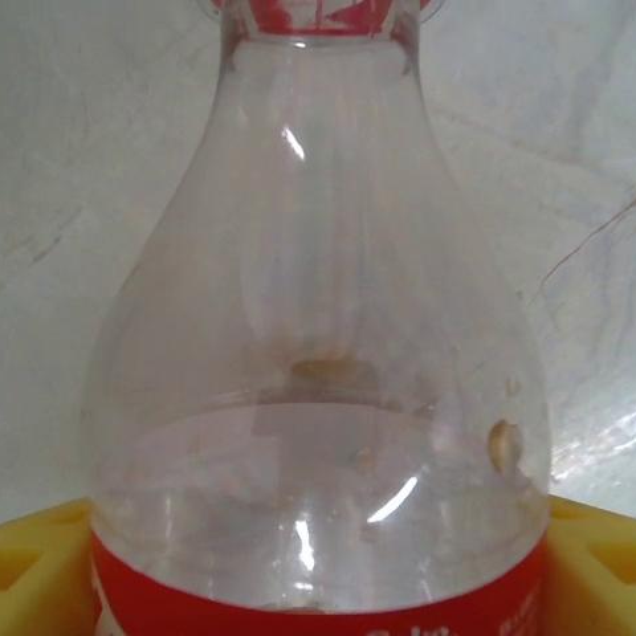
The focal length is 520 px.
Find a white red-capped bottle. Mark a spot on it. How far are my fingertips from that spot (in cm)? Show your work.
Where the fingertips would meet: pixel (310, 516), depth ≈ 9.3 cm
White red-capped bottle: pixel (239, 370), depth ≈ 11.2 cm
Forward = object depth − fingertip depth = 11.2 − 9.3 = 1.9 cm
Right of the fingertips ≈ -1.5 cm
Down from the fingertips ≈ -2.4 cm
Total distance = √(forward² + right² + down²) = √(1.9² + (-1.5)² + (-2.4)²) = 3.4 cm
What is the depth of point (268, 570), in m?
0.06
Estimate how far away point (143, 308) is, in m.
0.11
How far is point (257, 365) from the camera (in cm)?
11.2
